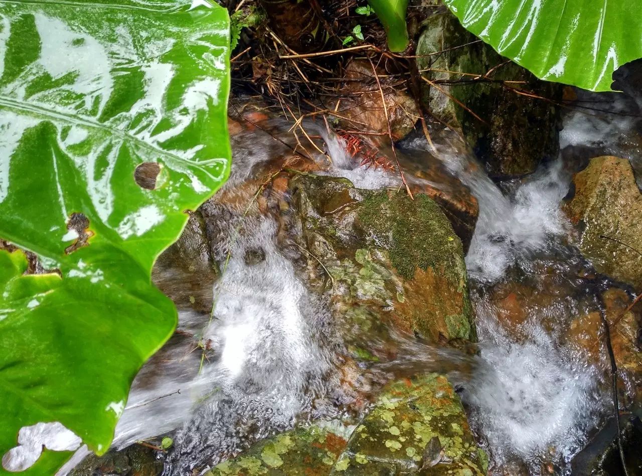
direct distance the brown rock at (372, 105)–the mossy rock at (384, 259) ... 34 cm.
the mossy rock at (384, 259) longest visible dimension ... 37 cm.
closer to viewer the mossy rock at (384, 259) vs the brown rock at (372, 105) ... The mossy rock.
